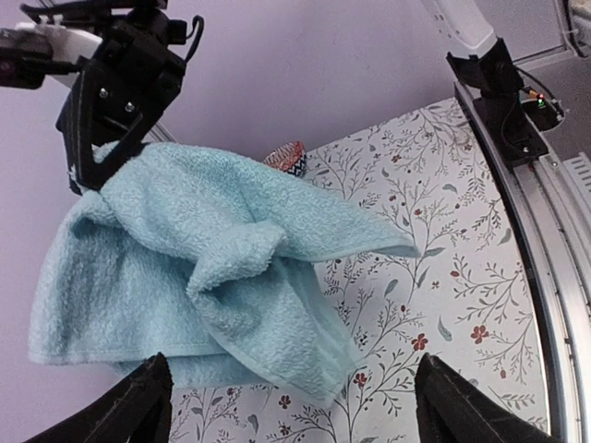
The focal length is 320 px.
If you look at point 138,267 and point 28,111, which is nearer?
point 138,267

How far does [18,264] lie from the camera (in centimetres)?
44.5

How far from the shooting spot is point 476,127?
0.45 metres

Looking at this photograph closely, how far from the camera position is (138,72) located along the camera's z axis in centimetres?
17.7

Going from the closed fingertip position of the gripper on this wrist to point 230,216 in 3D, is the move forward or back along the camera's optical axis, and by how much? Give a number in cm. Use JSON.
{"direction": "forward", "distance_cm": 8.6}

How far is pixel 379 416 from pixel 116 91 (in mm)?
351

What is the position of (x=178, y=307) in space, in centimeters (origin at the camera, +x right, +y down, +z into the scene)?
(-7.0, 5.6, 17.9)

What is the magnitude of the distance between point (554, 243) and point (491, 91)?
21.6 cm

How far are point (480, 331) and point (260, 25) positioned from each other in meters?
0.65

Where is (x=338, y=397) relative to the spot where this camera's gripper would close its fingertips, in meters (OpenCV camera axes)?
(0.048, 0.140, 0.202)

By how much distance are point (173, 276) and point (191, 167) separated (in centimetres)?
7.2

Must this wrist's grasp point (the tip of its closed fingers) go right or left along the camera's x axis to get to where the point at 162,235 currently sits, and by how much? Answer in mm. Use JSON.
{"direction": "left", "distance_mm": 67}

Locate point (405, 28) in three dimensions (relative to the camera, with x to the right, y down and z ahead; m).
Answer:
(0.220, -0.368, 0.512)

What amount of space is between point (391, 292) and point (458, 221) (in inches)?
4.84

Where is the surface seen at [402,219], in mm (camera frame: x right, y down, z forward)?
(152, 3, 422)

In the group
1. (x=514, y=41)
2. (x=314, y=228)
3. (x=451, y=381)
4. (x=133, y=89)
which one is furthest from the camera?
(x=514, y=41)

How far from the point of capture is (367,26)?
530mm

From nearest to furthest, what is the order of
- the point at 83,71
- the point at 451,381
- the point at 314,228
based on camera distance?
the point at 451,381
the point at 83,71
the point at 314,228

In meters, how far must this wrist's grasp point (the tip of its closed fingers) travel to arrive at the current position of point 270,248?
0.07

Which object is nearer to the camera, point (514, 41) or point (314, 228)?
point (314, 228)

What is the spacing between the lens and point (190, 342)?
17.3 cm

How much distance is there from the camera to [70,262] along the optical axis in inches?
5.29

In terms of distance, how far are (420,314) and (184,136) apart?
0.77m

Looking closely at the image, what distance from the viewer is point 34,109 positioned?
522mm

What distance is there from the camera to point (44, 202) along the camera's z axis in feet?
1.71

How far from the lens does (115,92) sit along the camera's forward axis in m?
0.17

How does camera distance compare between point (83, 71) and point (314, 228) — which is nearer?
point (83, 71)
